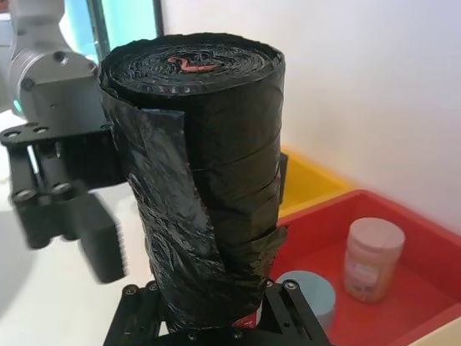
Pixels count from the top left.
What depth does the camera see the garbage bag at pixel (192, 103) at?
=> 7.0 centimetres.
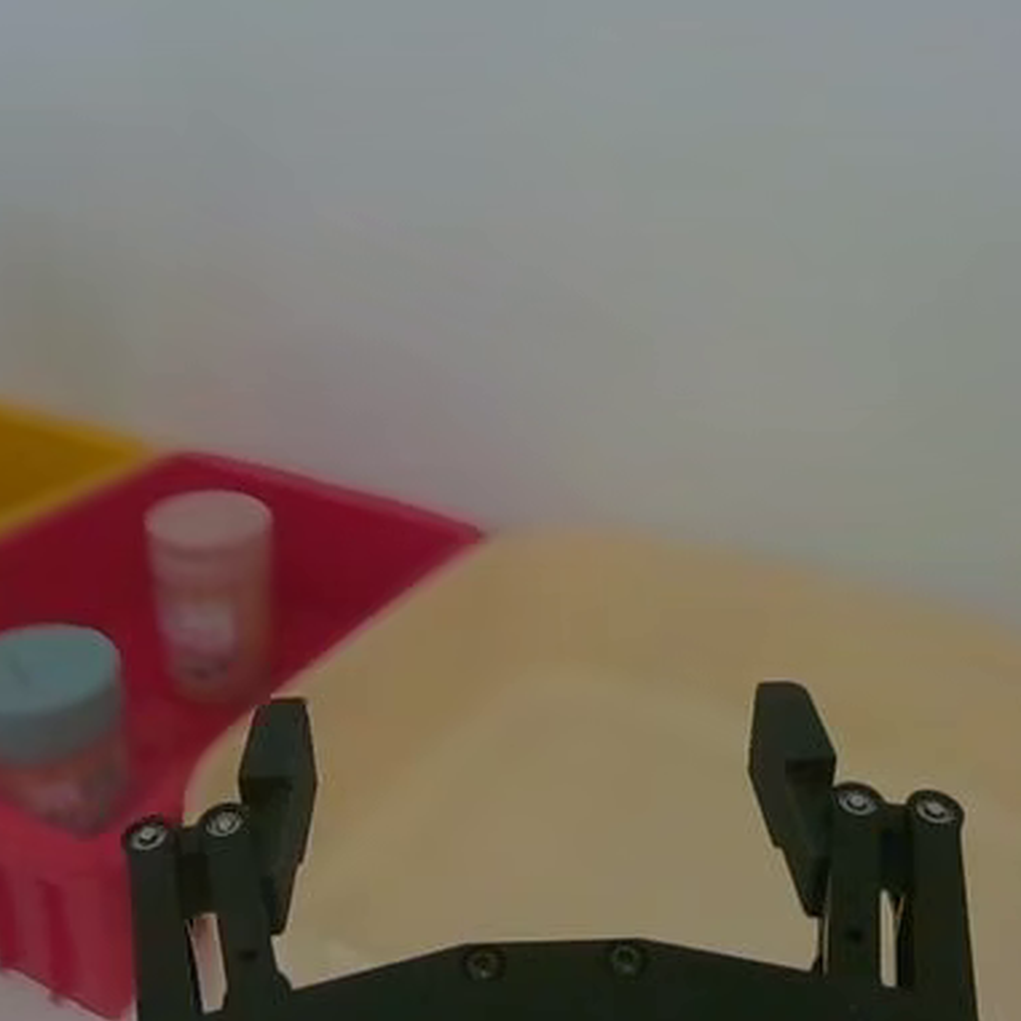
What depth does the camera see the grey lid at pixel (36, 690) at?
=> 32.0 centimetres.
